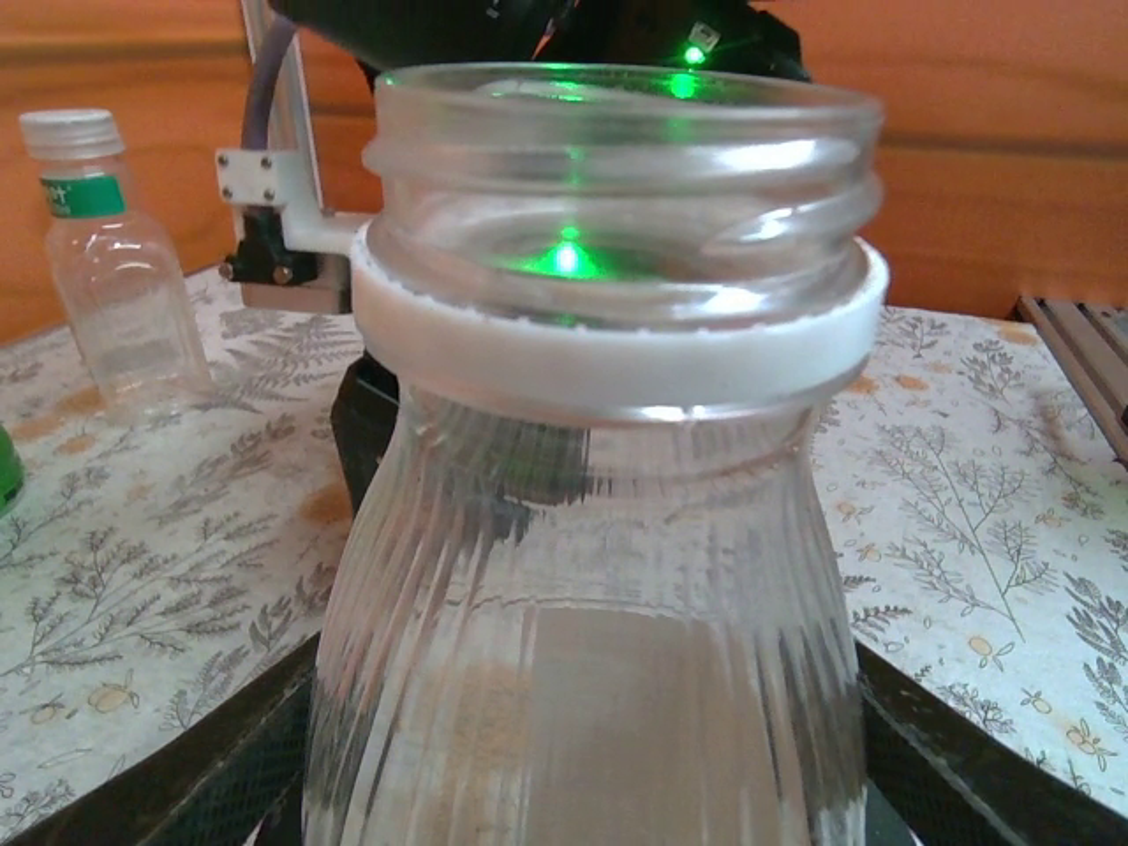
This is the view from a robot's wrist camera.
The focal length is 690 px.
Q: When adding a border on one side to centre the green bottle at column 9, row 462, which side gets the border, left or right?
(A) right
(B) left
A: (B) left
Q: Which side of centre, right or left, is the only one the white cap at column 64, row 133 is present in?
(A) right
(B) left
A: (B) left
